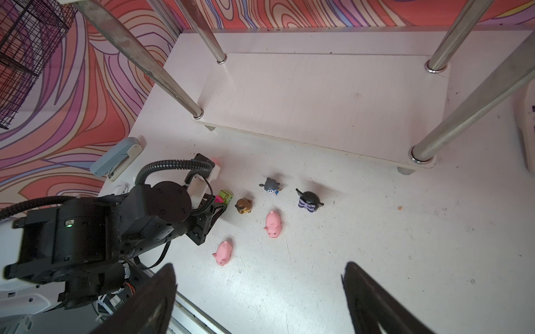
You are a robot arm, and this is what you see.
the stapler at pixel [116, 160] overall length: 15 cm
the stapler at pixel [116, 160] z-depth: 57 cm
